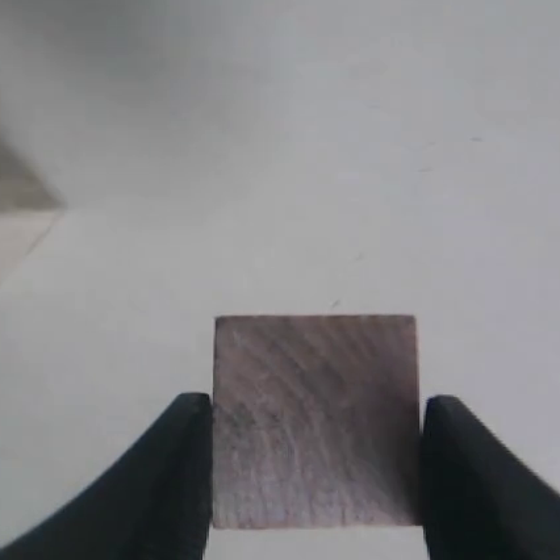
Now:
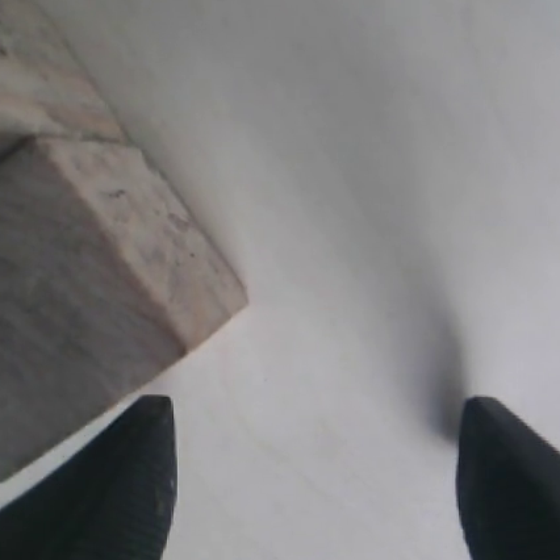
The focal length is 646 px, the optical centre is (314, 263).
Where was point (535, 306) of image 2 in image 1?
[308, 255]
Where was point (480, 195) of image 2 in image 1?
[267, 201]
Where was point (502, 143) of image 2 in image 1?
[272, 173]
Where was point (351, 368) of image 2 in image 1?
[220, 306]
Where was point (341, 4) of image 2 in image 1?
[177, 117]
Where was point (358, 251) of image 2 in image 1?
[211, 242]
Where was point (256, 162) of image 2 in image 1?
[148, 204]
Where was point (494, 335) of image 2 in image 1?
[291, 274]
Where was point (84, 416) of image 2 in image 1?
moved
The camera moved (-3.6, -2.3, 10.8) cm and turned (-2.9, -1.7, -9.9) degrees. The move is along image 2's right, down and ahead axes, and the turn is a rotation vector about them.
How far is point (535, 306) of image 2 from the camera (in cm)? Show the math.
Match in image 1: (308, 255)
Lens distortion: small
Corrected for the turn = (308, 255) rotated by (2.9, 1.7, 9.9) degrees = (331, 223)
Disparity in x = 331 - 535 = -204 px
Pixels from centre = 331 - 314 = 17 px
Depth = (focal length * move right - pixels from centre * move ahead) / disparity = (646 * (-3.6) - 17 * 10.8) / (-204) = (-2325.6 - 183.6) / (-204) = -2509.2 / (-204) = 12.3 cm
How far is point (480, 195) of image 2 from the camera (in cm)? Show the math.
Match in image 1: (267, 201)
Lens distortion: small
Corrected for the turn = (267, 201) rotated by (2.9, 1.7, 9.9) degrees = (300, 163)
Disparity in x = 300 - 480 = -180 px
Pixels from centre = 300 - 314 = -14 px
Depth = (focal length * move right - pixels from centre * move ahead) / disparity = (646 * (-3.6) - (-14) * 10.8) / (-180) = (-2325.6 - (-151.2)) / (-180) = -2174.4 / (-180) = 12.1 cm
